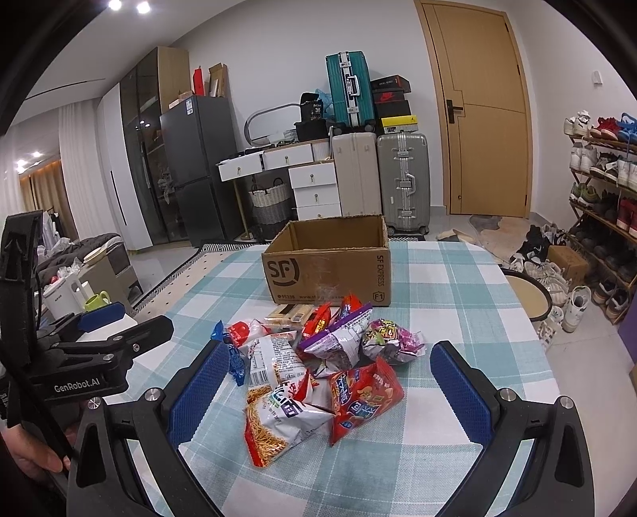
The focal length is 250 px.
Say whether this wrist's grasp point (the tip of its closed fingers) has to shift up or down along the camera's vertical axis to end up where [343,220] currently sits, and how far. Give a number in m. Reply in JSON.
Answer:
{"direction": "up", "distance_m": 0.155}

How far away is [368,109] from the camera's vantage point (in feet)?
4.982

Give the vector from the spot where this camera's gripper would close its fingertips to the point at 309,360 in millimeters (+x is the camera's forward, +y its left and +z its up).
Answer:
(186, 29, -80)

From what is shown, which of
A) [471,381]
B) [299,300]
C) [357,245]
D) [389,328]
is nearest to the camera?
[471,381]

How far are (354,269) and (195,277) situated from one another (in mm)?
1815

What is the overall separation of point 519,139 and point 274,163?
2394 millimetres

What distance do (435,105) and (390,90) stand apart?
55.2 centimetres

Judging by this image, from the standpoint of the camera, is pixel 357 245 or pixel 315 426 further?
pixel 357 245

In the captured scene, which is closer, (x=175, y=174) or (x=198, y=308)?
(x=198, y=308)

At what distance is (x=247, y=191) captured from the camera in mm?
2179

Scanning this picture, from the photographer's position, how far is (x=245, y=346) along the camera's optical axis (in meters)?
0.327

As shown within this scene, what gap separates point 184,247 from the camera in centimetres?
253.4

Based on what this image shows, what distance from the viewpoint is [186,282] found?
1767 millimetres

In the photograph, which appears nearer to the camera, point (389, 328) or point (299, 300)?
point (389, 328)

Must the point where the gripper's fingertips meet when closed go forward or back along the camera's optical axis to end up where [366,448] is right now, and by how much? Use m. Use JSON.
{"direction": "forward", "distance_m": 0.087}

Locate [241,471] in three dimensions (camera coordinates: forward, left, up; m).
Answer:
(0.200, 0.102, -0.228)

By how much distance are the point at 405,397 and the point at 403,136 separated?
175.6 cm

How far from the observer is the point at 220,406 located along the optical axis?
11.07 inches

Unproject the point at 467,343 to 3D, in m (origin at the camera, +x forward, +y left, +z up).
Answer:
(0.316, -0.207, -0.103)

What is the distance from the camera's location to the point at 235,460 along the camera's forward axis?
0.213 meters

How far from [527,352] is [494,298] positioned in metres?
0.140

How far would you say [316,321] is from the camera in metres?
0.314

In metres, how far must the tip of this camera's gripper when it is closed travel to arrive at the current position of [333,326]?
0.160

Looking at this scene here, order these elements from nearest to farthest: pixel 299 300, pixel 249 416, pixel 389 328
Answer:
pixel 249 416 → pixel 389 328 → pixel 299 300

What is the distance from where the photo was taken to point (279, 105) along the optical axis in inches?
77.36

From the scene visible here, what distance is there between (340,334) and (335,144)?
1724 mm

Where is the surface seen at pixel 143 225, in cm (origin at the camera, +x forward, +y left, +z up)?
(257.9, 254.0, 67.1)
